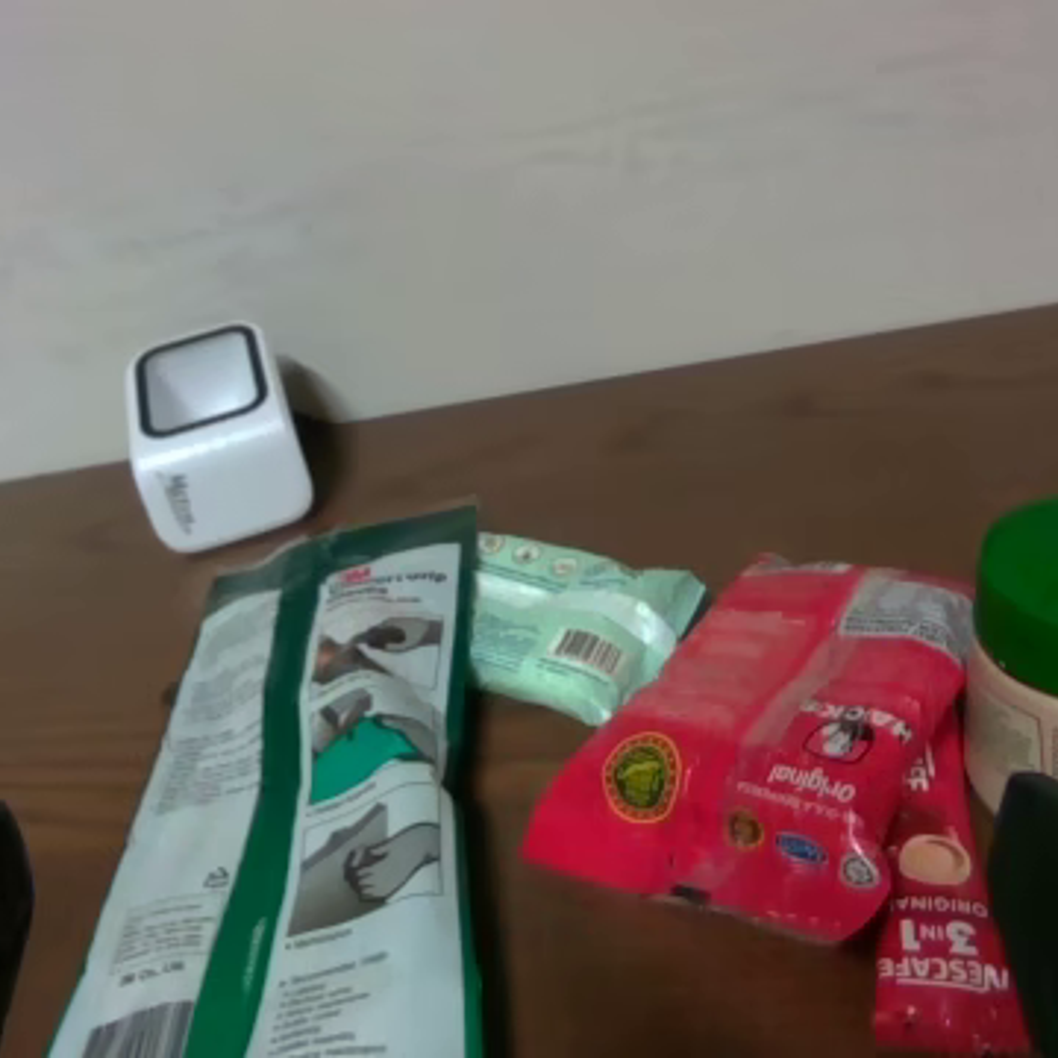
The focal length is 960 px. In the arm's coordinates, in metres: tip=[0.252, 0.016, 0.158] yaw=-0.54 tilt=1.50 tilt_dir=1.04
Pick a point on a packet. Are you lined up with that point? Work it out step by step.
Packet: pixel (280, 950)
Going straight down, the gripper lands: below the picture
Gap right in the picture ~ -0.095 m
Gap up in the picture ~ 0.113 m
Picture right, in the arm's axes = (cos(yaw), sin(yaw)) = (cos(-0.54), sin(-0.54)) = (0.858, -0.514)
Picture up, in the arm's axes = (-sin(yaw), cos(yaw)) = (0.514, 0.858)
Move = gap right * picture right + gap up * picture up = -0.095 * (0.858, -0.514) + 0.113 * (0.514, 0.858) = (-0.023, 0.146) m
Target = tip + move = (0.252, 0.016) + (-0.023, 0.146) = (0.229, 0.162) m
Distance to move = sqrt((-0.023)**2 + 0.146**2) = 0.148 m
Lined up (within 0.02 m)? 0.148 >= 0.02, so no
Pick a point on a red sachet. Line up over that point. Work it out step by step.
Red sachet: pixel (718, 806)
Going straight down, the gripper lands: below the picture
Gap right in the picture ~ 0.035 m
Gap up in the picture ~ 0.132 m
Picture right, in the arm's axes = (cos(yaw), sin(yaw)) = (cos(-0.54), sin(-0.54)) = (0.858, -0.514)
Picture up, in the arm's axes = (-sin(yaw), cos(yaw)) = (0.514, 0.858)
Move = gap right * picture right + gap up * picture up = 0.035 * (0.858, -0.514) + 0.132 * (0.514, 0.858) = (0.098, 0.095) m
Target = tip + move = (0.252, 0.016) + (0.098, 0.095) = (0.350, 0.111) m
Distance to move = sqrt(0.098**2 + 0.095**2) = 0.136 m
Lined up before moving (within 0.02 m)? 0.136 >= 0.02, so no
